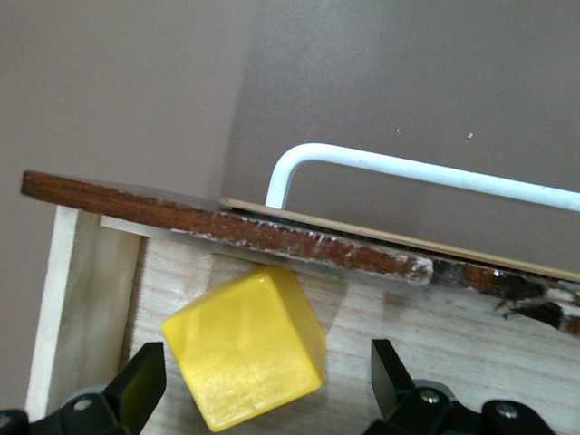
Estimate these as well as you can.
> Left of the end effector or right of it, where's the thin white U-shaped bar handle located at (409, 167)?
Right.
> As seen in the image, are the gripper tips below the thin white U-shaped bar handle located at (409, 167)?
Yes.
